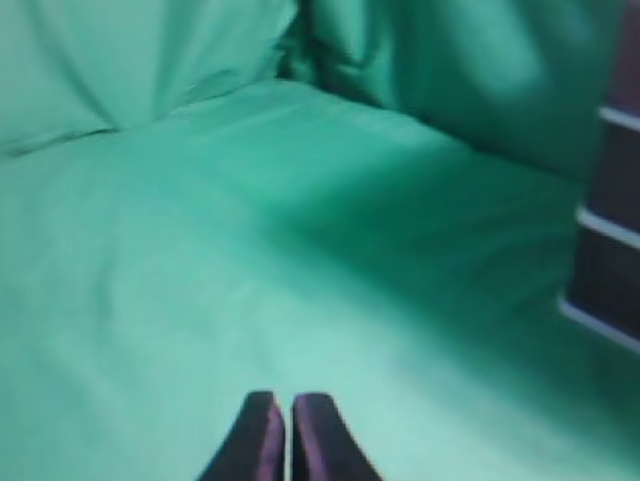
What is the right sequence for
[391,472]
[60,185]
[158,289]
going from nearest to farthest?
[391,472]
[158,289]
[60,185]

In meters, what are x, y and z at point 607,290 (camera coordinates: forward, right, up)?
(0.614, 0.233, -0.041)

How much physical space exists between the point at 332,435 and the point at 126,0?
92.7cm

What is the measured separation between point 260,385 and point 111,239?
0.923 ft

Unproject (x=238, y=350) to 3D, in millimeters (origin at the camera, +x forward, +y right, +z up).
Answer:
(614, -68, -92)

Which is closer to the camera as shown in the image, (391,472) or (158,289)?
(391,472)

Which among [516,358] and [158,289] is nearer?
[516,358]

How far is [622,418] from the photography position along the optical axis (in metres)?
0.548

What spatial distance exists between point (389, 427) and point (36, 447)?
0.841 feet

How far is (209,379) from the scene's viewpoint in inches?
23.07

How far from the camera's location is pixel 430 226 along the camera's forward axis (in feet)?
2.541

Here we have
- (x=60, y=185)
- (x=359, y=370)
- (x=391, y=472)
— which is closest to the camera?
(x=391, y=472)

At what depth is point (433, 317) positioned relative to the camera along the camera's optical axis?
2.114 ft

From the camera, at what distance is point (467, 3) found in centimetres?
89.6

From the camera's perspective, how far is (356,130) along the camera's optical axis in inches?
38.88

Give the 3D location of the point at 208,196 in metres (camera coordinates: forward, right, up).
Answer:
(0.846, -0.130, 0.051)

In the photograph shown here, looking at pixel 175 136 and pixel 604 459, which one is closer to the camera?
pixel 604 459

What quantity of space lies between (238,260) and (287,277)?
0.195 ft

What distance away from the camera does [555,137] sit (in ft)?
2.850

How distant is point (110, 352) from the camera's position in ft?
2.025

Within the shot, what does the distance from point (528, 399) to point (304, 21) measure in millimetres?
741

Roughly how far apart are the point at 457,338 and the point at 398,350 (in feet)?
0.170

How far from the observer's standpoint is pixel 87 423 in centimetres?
55.1
